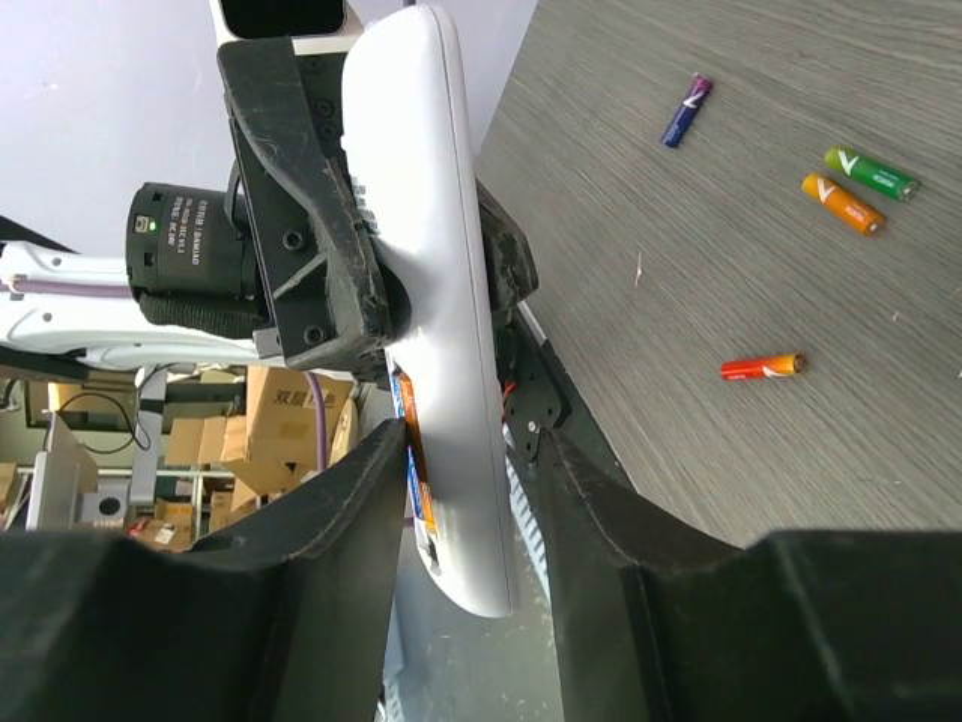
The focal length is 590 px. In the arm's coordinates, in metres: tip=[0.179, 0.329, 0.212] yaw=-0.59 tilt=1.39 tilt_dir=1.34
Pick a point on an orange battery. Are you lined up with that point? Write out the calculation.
Orange battery: at (822, 188)
Going straight down, the gripper lands at: (902, 474)
Offset right in the picture ≈ -0.002 m
Offset up in the picture ≈ 0.131 m
Picture right, in the arm's axes = (cos(yaw), sin(yaw)) = (cos(-0.59), sin(-0.59)) = (0.831, -0.556)
Picture up, in the arm's axes = (-sin(yaw), cos(yaw)) = (0.556, 0.831)
Move = offset right × picture right + offset up × picture up = -0.002 × (0.831, -0.556) + 0.131 × (0.556, 0.831) = (0.071, 0.110) m
New position = tip + move = (0.179, 0.329) + (0.071, 0.110) = (0.250, 0.439) m
Distance to move = √(0.071² + 0.110²) = 0.131 m
Lined up (within 0.02 m)? 0.131 ≥ 0.02, so no
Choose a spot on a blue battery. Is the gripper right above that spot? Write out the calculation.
Blue battery: at (699, 89)
Going straight down, the gripper lands at: (902, 474)
Offset right in the picture ≈ -0.061 m
Offset up in the picture ≈ 0.233 m
Picture right, in the arm's axes = (cos(yaw), sin(yaw)) = (cos(-0.59), sin(-0.59)) = (0.831, -0.556)
Picture up, in the arm's axes = (-sin(yaw), cos(yaw)) = (0.556, 0.831)
Move = offset right × picture right + offset up × picture up = -0.061 × (0.831, -0.556) + 0.233 × (0.556, 0.831) = (0.079, 0.228) m
New position = tip + move = (0.179, 0.329) + (0.079, 0.228) = (0.258, 0.557) m
Distance to move = √(0.079² + 0.228²) = 0.241 m
Lined up (within 0.02 m)? 0.241 ≥ 0.02, so no
